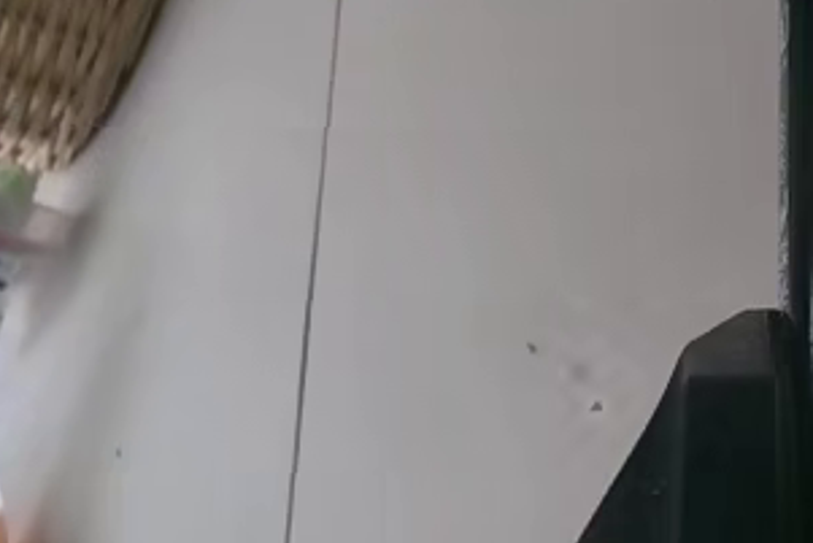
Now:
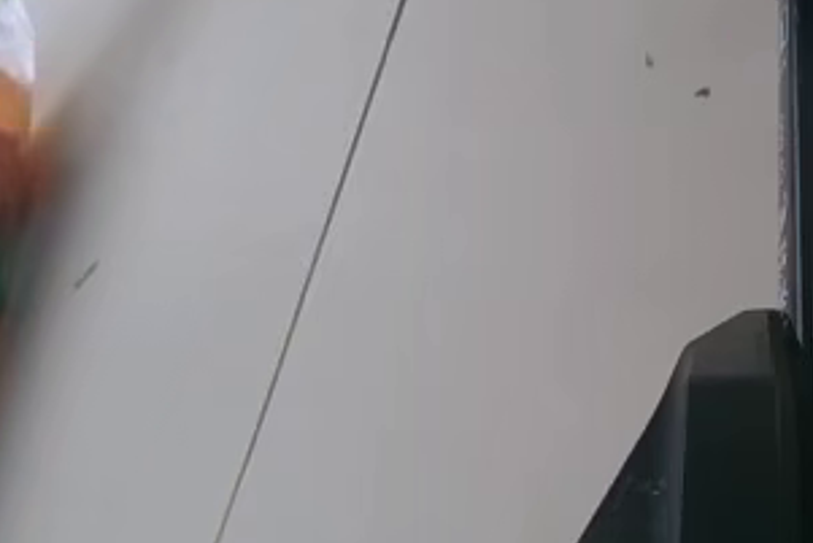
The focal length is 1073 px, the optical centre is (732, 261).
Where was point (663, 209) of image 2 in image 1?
[565, 517]
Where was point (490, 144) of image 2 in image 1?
[405, 478]
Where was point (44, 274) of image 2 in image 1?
out of view
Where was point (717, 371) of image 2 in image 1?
on the gripper
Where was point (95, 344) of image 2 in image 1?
out of view
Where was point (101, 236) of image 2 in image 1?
out of view
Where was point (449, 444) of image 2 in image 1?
out of view
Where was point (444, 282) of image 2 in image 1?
out of view
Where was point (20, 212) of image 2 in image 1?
out of view
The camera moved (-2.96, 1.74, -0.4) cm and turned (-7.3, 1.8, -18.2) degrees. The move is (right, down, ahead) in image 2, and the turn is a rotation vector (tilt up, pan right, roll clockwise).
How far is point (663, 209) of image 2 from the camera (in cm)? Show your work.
Match in image 1: (565, 517)
Lens distortion: small
Corrected for the turn = (565, 517) rotated by (7.3, -1.8, 18.2) degrees = (485, 311)
Parallax in x = 485 - 663 = -178 px
Pixels from centre = 485 - 732 = -247 px
Depth = (focal length · move right - pixels from centre · move ahead) / parallax = (1073 · (-2.96) - (-247) · (-0.4)) / (-178) = (-3176.08 - 98.8) / (-178) = -3274.88 / (-178) = 18.4 cm
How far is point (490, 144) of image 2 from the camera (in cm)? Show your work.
Match in image 1: (405, 478)
Lens distortion: small
Corrected for the turn = (405, 478) rotated by (7.3, -1.8, 18.2) degrees = (342, 225)
Parallax in x = 342 - 490 = -148 px
Pixels from centre = 342 - 732 = -390 px
Depth = (focal length · move right - pixels from centre · move ahead) / parallax = (1073 · (-2.96) - (-390) · (-0.4)) / (-148) = (-3176.08 - 156) / (-148) = -3332.08 / (-148) = 22.5 cm
